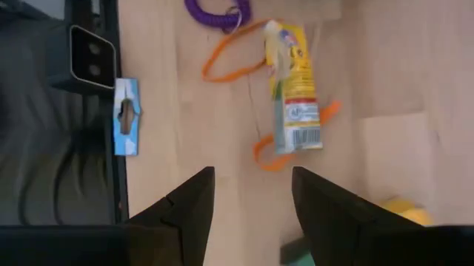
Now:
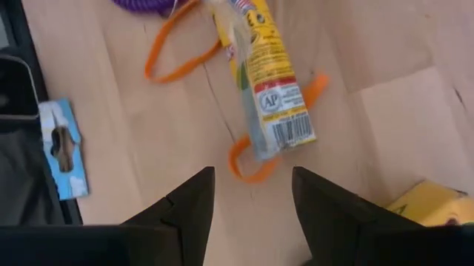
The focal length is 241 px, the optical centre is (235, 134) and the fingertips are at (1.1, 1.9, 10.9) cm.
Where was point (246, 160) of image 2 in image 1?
[266, 152]
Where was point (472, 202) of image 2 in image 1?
[426, 214]
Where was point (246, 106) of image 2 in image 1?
[276, 112]
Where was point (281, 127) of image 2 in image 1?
[299, 133]
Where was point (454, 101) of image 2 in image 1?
[433, 141]
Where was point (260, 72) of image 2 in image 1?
[291, 91]
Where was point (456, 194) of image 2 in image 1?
[416, 206]
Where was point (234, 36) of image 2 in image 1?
[277, 60]
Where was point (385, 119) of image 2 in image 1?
[379, 143]
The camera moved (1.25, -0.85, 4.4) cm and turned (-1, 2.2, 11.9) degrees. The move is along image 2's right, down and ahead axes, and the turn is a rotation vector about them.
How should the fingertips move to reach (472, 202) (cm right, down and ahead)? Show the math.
In image 1: (426, 214)
Lens distortion: small
Without the rotation = (426, 214) rotated by (1, -2.2, -11.9) degrees = (422, 168)
Disparity in x = 422 - 472 = -50 px
Pixels from centre = 422 - 235 = 187 px
Depth = (focal length * move right - pixels from centre * move ahead) / disparity = (241 * 1.25 - 187 * 4.4) / (-50) = (301.25 - 822.8) / (-50) = -521.55 / (-50) = 10.4 cm
Right of the camera: about 10.4 cm
Down from the camera: about 3.0 cm
Offset = (right, down, depth) - fingertips = (10.4, 3.0, 10.4) - (1.1, 1.9, 10.9) = (9.3, 1.1, -0.5) cm
Is that point where the fingertips would close? no
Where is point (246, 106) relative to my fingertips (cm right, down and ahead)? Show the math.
In image 1: (276, 112)
Lens distortion: small
Without the rotation = (276, 112) rotated by (1, -2.2, -11.9) degrees = (261, 101)
Disparity in x = 261 - 246 = 15 px
Pixels from centre = 261 - 235 = 26 px
Depth = (focal length * move right - pixels from centre * move ahead) / disparity = (241 * 1.25 - 26 * 4.4) / 15 = (301.25 - 114.4) / 15 = 186.85 / 15 = 12.5 cm
Right of the camera = (x - centre x) * depth / focal length = (246 - 235) * 12.5 / 241 = 0.6 cm
Down from the camera = (y - centre y) * depth / focal length = (106 - 134) * 12.5 / 241 = -1.5 cm
Offset = (right, down, depth) - fingertips = (0.6, -1.5, 12.5) - (1.1, 1.9, 10.9) = (-0.5, -3.4, 1.6) cm
Is that point where the fingertips would close? no
